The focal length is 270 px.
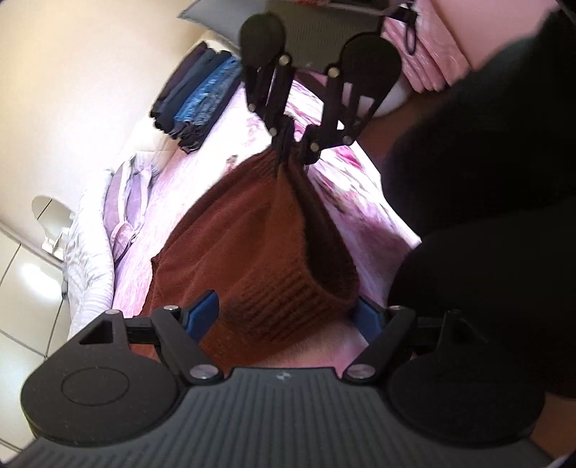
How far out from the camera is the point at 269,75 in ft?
0.62

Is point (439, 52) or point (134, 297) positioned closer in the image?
point (134, 297)

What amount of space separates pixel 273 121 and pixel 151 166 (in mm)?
1203

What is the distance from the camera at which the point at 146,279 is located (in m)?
0.50

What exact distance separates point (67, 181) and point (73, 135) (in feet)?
1.21

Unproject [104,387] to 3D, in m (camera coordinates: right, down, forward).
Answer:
(-0.043, 0.036, 0.044)

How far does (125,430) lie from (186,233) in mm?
309

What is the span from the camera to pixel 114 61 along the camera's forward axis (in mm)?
1008

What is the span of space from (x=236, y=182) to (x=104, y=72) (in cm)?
146.7

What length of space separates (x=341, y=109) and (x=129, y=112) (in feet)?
4.95

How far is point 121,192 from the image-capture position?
0.99m

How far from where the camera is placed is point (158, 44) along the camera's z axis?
1.01 metres

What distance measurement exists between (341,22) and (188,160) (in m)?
0.79

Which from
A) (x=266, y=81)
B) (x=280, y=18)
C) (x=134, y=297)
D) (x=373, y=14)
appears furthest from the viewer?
(x=134, y=297)

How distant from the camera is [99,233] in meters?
0.87

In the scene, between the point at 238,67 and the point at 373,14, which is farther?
the point at 238,67

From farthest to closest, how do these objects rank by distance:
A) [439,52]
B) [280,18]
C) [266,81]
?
[439,52], [266,81], [280,18]

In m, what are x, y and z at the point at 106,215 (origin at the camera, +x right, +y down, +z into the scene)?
(-0.738, -0.068, 0.921)

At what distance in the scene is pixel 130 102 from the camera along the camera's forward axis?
1182 millimetres

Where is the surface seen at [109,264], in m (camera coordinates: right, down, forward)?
(-0.657, 0.118, 0.834)

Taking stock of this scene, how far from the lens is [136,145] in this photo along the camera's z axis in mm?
1153

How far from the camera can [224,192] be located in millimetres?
300
